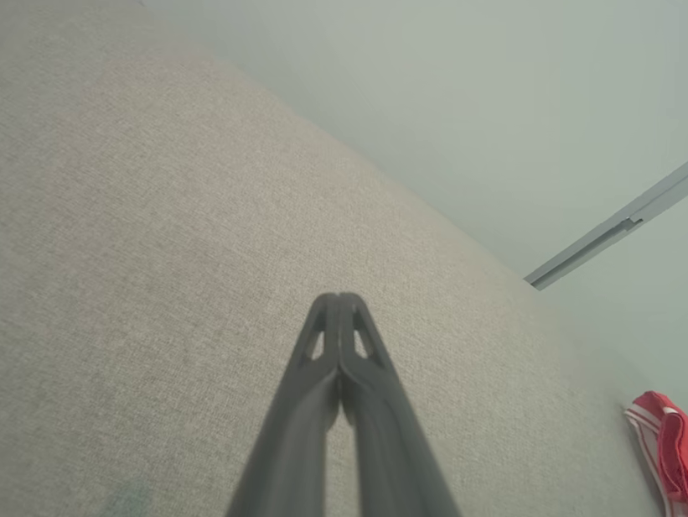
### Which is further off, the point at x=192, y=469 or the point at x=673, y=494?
Of the point at x=192, y=469 and the point at x=673, y=494, the camera is farther from the point at x=673, y=494.

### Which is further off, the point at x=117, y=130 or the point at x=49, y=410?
Of the point at x=117, y=130 and the point at x=49, y=410, the camera is farther from the point at x=117, y=130.

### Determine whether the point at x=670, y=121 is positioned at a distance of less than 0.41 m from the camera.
No

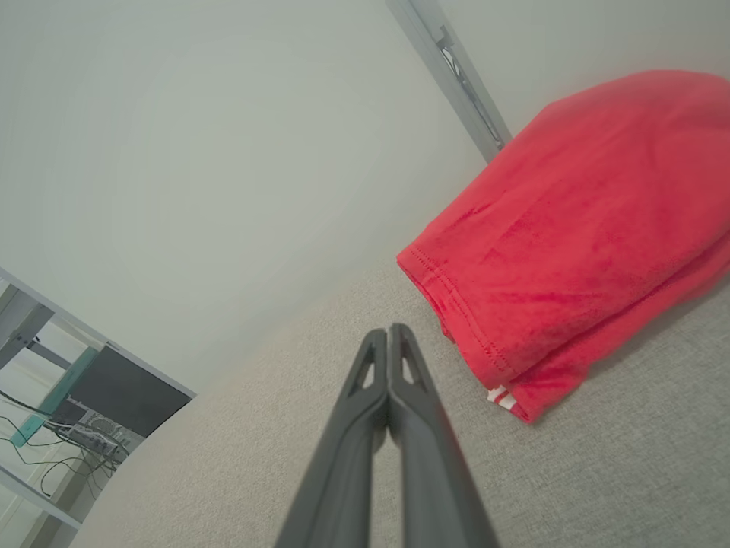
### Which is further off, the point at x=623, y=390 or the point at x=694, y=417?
Of the point at x=623, y=390 and the point at x=694, y=417, the camera is farther from the point at x=623, y=390.

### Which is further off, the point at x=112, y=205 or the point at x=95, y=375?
Of the point at x=112, y=205 and the point at x=95, y=375, the camera is farther from the point at x=95, y=375.

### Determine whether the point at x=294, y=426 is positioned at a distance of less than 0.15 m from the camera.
No

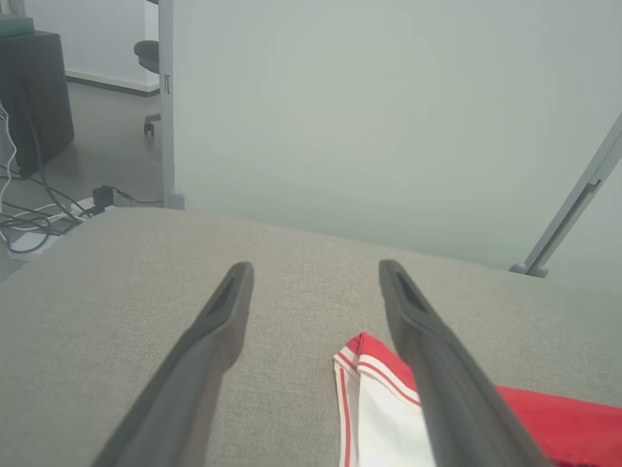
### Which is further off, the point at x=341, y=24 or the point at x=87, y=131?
Of the point at x=341, y=24 and the point at x=87, y=131, the camera is farther from the point at x=87, y=131.

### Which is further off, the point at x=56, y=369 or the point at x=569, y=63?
Of the point at x=56, y=369 and the point at x=569, y=63, the camera is farther from the point at x=569, y=63.

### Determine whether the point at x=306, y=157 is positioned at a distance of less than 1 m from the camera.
Yes

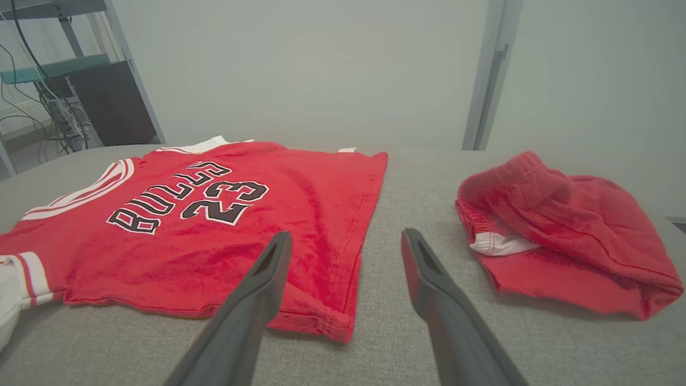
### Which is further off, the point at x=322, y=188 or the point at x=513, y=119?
Of the point at x=322, y=188 and the point at x=513, y=119, the camera is farther from the point at x=513, y=119.

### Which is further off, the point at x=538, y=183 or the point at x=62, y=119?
Of the point at x=538, y=183 and the point at x=62, y=119, the camera is farther from the point at x=62, y=119.

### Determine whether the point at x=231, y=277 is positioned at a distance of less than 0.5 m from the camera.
Yes

